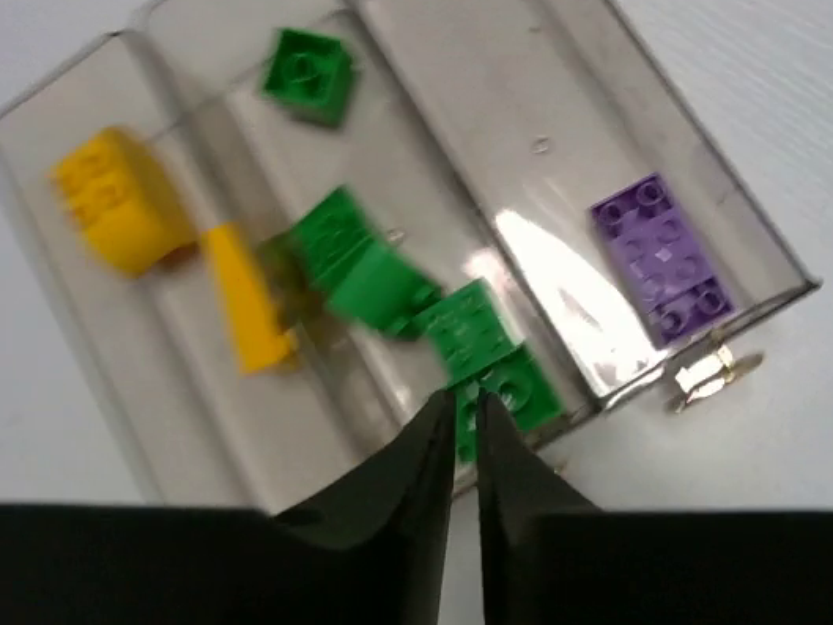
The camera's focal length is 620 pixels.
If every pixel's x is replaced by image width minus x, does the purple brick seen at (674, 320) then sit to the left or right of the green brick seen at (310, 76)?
left
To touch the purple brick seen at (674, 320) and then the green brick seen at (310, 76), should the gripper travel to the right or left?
left
